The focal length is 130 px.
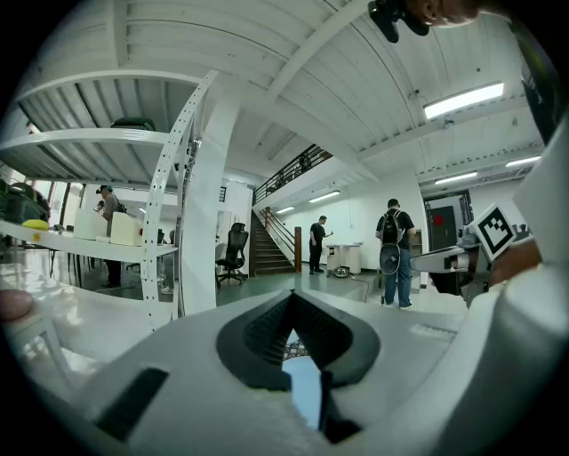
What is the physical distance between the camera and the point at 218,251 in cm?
178.7

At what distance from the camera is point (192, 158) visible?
0.853 m

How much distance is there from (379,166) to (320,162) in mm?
1491

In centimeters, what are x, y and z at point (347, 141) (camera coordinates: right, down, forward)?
(100.9, -156.8, 211.2)

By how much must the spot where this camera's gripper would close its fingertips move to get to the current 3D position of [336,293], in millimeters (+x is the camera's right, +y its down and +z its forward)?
(698, 1007, 1835)

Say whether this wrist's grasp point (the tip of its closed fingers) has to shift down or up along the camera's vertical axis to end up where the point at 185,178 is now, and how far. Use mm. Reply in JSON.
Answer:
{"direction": "up", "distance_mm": 424}

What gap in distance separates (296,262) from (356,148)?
3.088 meters

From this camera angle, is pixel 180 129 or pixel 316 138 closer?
pixel 180 129

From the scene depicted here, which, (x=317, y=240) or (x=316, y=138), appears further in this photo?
(x=317, y=240)

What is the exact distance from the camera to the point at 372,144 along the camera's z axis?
2.102 m

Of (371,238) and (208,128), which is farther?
(371,238)

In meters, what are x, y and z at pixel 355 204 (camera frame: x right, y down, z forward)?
(1.867, -0.661, 3.725)

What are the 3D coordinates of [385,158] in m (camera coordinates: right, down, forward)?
(2.080, -1.512, 2.448)

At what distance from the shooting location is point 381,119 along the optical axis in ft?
4.930

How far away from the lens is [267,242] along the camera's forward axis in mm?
4496

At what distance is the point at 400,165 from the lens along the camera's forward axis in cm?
255.9

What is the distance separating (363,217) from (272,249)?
287.2 cm

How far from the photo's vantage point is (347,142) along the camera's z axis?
7.102 ft

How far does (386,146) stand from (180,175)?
9.612 ft

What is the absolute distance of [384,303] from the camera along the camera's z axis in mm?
1828

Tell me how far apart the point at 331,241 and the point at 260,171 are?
551.2cm

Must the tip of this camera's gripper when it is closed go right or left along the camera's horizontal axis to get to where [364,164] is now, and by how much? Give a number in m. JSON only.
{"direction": "right", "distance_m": 1.552}

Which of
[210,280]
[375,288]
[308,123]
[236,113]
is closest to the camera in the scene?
[210,280]

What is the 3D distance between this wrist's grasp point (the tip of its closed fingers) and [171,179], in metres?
1.008

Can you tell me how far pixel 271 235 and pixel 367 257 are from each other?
3.572 meters

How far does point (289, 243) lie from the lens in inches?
181.57

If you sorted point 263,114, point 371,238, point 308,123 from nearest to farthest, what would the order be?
point 263,114 < point 308,123 < point 371,238
